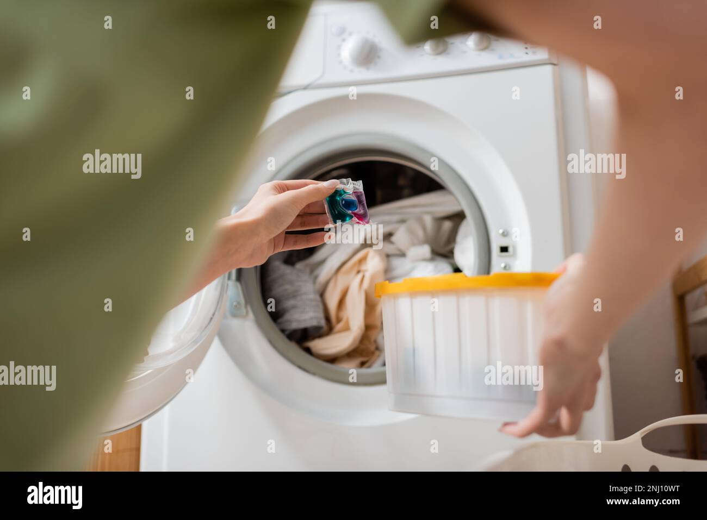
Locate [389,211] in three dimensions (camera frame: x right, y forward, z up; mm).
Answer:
(73, 1144, 99)

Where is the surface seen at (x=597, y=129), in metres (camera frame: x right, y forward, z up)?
(0.58, 1.34, 0.31)

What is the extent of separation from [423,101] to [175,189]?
2.49 ft

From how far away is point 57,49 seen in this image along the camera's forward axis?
8.3 inches

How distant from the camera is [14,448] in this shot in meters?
0.21

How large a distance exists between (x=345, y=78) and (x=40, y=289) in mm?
824

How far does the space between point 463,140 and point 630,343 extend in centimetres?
78

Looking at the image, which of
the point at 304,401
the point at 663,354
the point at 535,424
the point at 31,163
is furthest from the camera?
the point at 663,354

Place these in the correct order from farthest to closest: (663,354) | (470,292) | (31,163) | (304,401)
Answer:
(663,354) → (304,401) → (470,292) → (31,163)

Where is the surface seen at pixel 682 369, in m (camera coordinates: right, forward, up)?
(0.76, 1.30, -0.25)

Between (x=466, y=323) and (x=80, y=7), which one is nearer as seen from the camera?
(x=80, y=7)

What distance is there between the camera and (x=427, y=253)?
1.08m

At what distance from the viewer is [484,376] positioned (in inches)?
23.4

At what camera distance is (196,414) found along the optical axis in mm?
937

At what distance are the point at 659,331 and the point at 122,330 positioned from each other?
1.42 m

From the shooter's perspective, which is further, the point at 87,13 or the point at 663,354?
the point at 663,354

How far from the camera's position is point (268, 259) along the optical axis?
1055mm

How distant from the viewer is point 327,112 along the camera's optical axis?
0.98 metres

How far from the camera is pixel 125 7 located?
0.22 m

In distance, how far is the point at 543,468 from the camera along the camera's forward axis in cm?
80

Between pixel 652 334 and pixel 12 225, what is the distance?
145 cm

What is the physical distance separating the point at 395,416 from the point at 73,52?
2.44 feet

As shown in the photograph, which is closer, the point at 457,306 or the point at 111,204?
the point at 111,204
